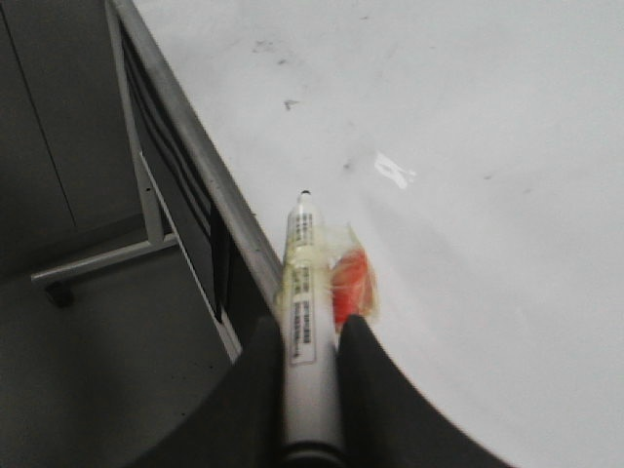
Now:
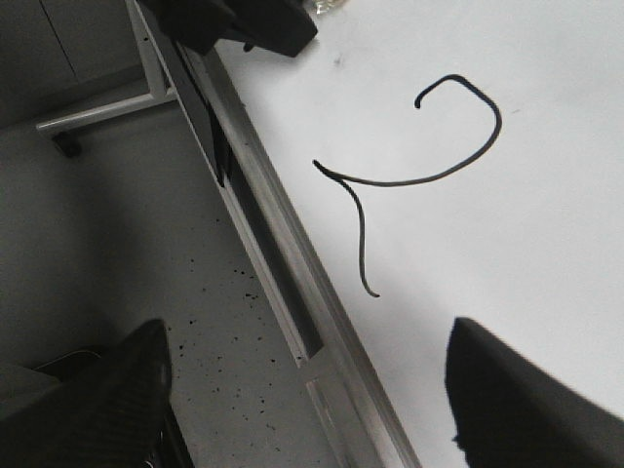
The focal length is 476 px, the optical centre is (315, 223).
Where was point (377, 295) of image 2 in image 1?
hidden
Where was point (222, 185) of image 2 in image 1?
[220, 321]
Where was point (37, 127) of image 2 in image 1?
[32, 277]
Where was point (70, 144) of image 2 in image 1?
[63, 294]
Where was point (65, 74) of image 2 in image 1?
[66, 226]
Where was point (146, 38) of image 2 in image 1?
[149, 188]
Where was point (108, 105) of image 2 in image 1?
[105, 254]
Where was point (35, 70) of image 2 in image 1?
[37, 223]
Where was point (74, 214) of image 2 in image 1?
[58, 368]
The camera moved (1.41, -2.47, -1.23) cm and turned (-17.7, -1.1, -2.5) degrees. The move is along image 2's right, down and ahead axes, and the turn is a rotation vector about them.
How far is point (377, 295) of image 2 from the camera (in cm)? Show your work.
Same point in image 1: hidden, so can't triangulate
Depth ≈ 24.2 cm
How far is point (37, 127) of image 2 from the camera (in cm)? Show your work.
Same point in image 1: (32, 277)
Lens distortion: small
Corrected for the turn = (32, 277) rotated by (17.7, 1.1, 2.5) degrees = (41, 116)
Parallax in y = 116 − 127 = -11 px
Pixels from centre = 116 − 223 = -107 px
Depth = (focal length × move down − pixels from centre × move ahead) ÷ parallax = (476 × (-2.47) − (-107) × (-1.23)) ÷ (-11) = (-1175.72 − 131.61) ÷ (-11) = -1307.33 ÷ (-11) = 118.8 cm
